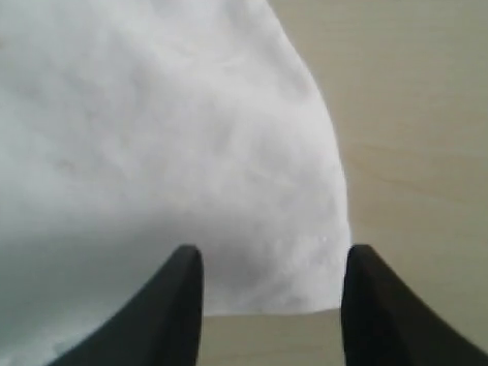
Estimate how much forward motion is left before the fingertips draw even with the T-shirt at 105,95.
Roughly 1.9 inches ahead of the tips.
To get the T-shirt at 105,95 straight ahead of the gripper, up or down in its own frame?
It's up.
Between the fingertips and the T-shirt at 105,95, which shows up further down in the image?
The fingertips are further down in the image.
